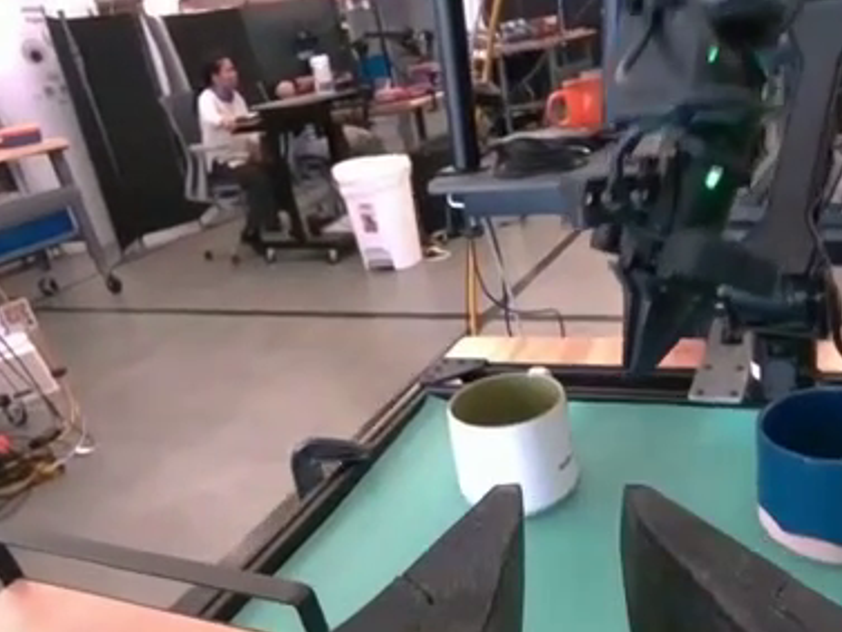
Only counting the approach direction, the white mug at pixel 496,447 is forward of the fingertip plane by 0.409 meters.
The lateral shift required before the jaws line up with the white mug at pixel 496,447 is 0.019 meters left.
